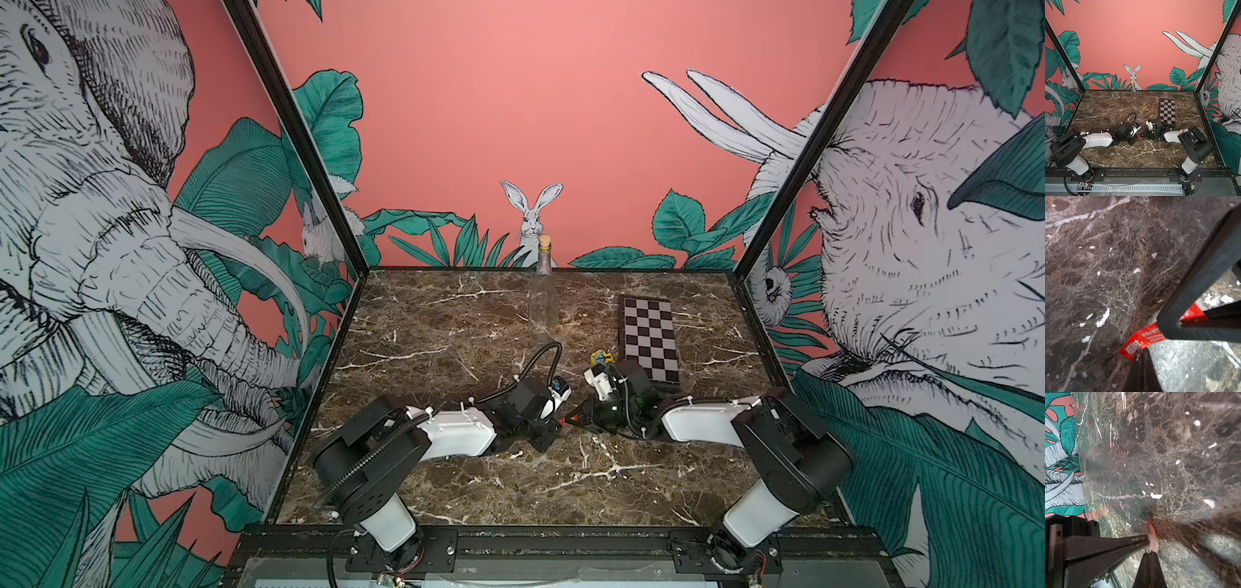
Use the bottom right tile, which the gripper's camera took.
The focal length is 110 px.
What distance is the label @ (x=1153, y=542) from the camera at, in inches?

4.8 inches

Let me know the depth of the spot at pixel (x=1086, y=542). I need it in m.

0.108 meters

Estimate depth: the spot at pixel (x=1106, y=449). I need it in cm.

23.4 centimeters

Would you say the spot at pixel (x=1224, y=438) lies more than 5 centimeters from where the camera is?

yes

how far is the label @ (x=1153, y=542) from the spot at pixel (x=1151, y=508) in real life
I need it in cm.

3.5 centimeters

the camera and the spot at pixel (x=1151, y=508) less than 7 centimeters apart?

no

